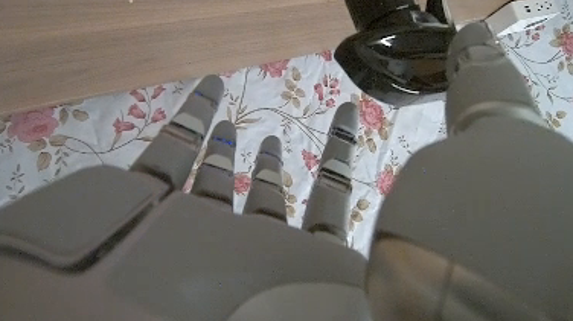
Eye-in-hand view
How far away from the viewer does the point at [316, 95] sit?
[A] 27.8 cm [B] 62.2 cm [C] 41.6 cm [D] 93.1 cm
B
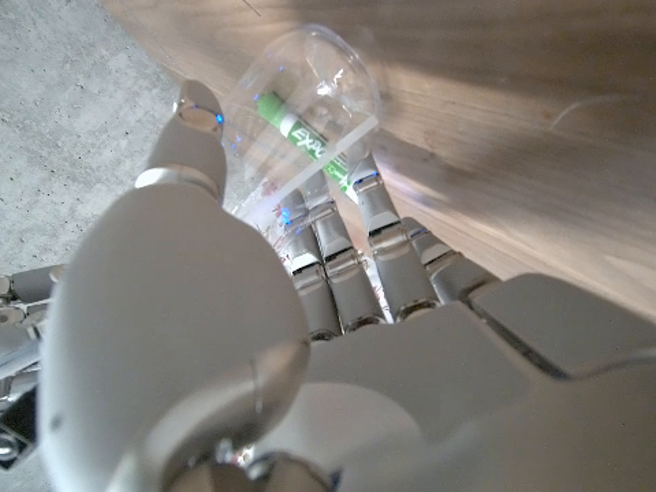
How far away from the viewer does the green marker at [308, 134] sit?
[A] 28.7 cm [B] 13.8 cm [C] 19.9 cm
B
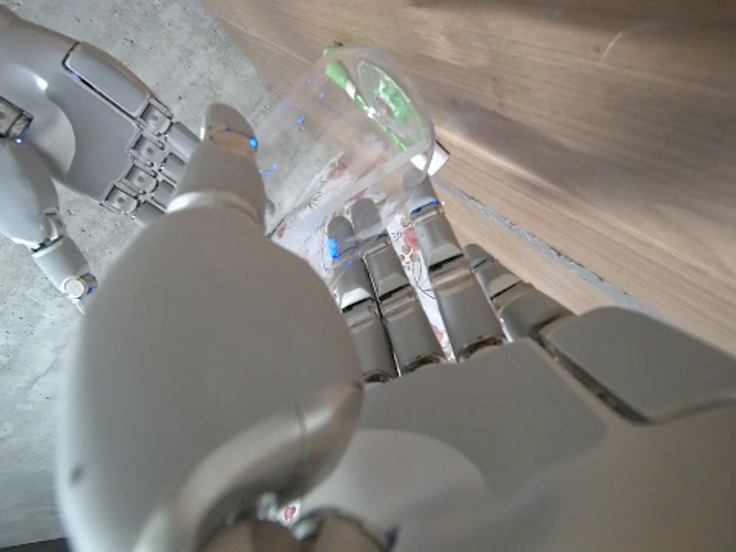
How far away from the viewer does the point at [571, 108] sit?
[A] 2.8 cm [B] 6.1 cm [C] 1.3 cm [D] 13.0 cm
D
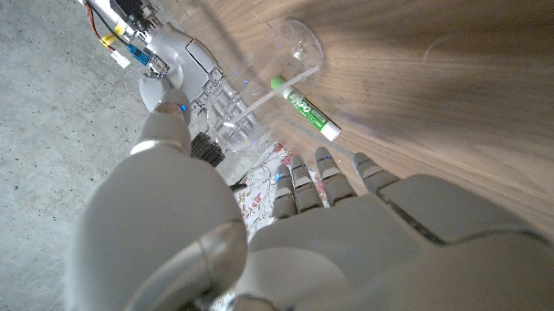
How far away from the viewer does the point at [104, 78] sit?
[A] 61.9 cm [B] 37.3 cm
A
